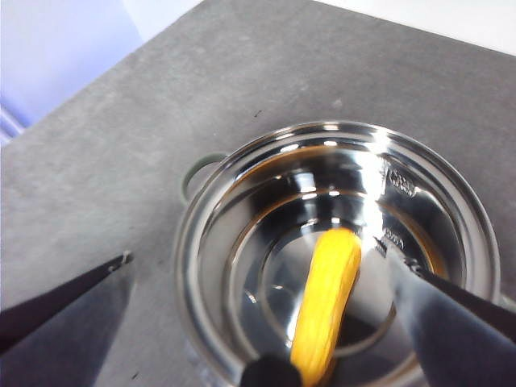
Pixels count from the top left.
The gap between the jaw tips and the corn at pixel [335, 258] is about 185 mm.
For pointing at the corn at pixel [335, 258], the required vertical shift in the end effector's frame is down.
